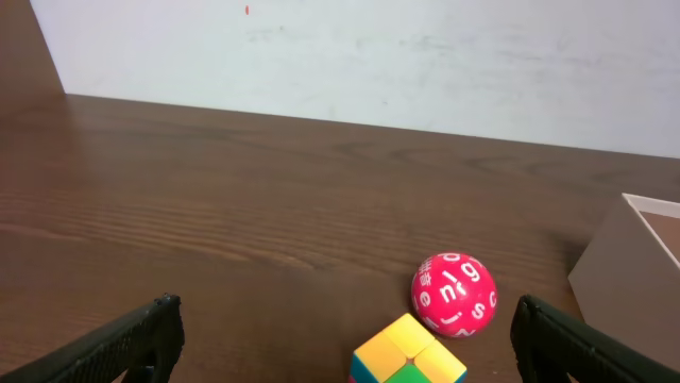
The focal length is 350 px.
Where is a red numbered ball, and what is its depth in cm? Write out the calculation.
Location: (454, 294)
Edge pixels: (412, 295), (496, 295)
Size in pixels = 496 − 412 = 84 px
Real size ≈ 6.1 cm
Distance from the camera = focal length × real size ÷ size in pixels = 350 × 6.1 ÷ 84 = 25.4 cm
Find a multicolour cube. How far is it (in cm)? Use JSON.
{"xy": [402, 356], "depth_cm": 20.7}
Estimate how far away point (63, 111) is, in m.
0.573
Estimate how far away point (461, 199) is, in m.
0.444
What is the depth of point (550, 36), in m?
0.514
